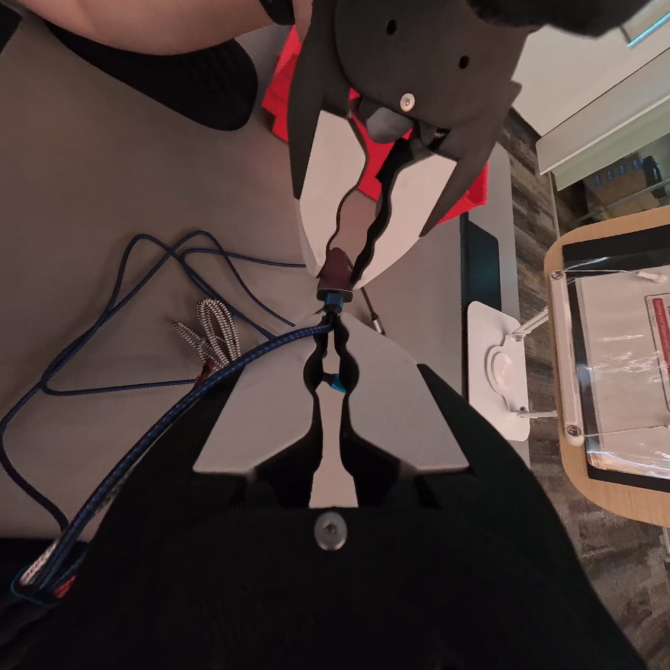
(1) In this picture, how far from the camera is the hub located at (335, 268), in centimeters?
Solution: Approximately 18.7cm.
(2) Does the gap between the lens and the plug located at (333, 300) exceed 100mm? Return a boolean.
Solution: True
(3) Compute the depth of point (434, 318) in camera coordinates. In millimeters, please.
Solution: Approximately 439mm.
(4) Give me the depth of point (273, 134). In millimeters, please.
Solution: Approximately 353mm.
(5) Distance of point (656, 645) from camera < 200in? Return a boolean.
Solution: True
